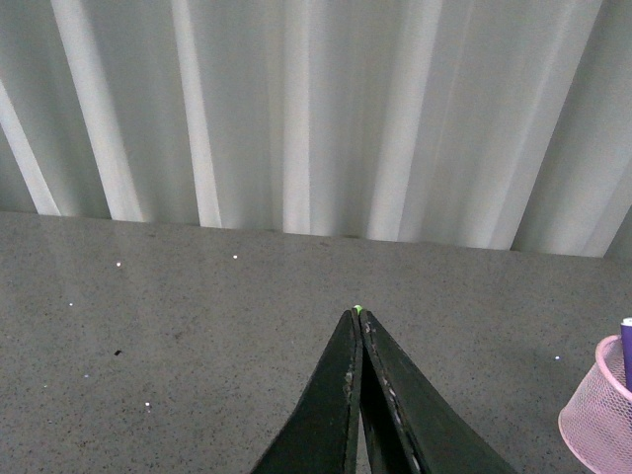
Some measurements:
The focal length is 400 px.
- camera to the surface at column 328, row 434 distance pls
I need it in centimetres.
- 6.0 centimetres
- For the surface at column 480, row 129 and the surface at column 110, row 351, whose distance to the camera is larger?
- The surface at column 480, row 129
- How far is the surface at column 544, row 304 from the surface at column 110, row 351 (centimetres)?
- 56.0 centimetres
